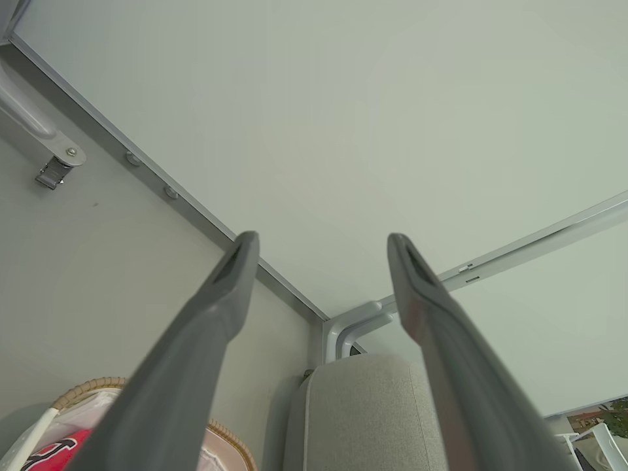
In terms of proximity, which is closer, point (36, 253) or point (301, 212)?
point (36, 253)

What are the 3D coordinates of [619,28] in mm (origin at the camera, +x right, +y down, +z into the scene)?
(469, -318, 451)

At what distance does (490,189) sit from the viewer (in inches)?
25.67

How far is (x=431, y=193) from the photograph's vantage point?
0.662 meters

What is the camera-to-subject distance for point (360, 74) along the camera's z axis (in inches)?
20.50

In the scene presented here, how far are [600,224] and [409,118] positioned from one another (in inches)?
20.47

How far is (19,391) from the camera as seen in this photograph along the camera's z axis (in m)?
0.381

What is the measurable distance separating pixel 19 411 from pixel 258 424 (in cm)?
41.0

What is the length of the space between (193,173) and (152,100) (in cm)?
15.2

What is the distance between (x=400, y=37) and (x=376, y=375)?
22.99 inches

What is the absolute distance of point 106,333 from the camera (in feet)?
1.624

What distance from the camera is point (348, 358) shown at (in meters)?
0.674

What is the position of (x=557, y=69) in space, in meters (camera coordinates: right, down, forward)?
(0.398, -0.271, 0.497)

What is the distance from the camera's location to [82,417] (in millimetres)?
335

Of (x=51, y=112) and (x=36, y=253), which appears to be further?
(x=51, y=112)

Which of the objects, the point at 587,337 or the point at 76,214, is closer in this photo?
the point at 76,214

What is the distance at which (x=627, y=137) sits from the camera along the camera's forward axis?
1.849 feet

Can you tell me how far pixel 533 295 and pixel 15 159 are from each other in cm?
116.2

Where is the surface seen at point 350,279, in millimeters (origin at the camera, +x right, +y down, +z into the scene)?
(94, 113, 830)

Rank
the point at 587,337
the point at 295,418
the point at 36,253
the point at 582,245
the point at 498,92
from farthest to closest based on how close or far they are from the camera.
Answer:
the point at 587,337 → the point at 582,245 → the point at 295,418 → the point at 498,92 → the point at 36,253

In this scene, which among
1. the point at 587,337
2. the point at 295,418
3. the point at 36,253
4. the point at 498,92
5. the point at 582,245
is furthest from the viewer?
the point at 587,337

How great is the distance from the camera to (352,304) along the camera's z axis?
2.922 feet

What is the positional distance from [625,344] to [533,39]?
41.36 inches
